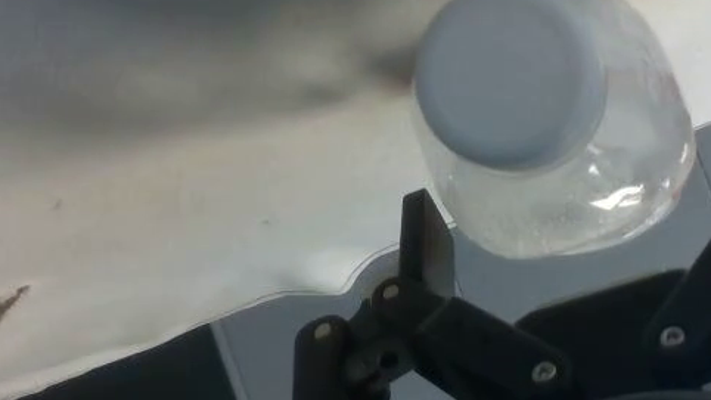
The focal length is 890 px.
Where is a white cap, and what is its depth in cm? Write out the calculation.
Position in the image: (509, 70)
Endpoints: (419, 107), (593, 47)
Apparent size = sqrt((593 - 419)^2 + (107 - 47)^2) = 184 px
Real size ≈ 3.2 cm
Distance = focal length * real size / apparent size = 890 * 3.2 / 184 = 15.5 cm
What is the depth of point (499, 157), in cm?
15.6
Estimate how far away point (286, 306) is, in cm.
142.0
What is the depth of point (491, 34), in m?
0.152
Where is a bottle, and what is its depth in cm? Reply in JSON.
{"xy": [552, 120], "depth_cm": 15.2}
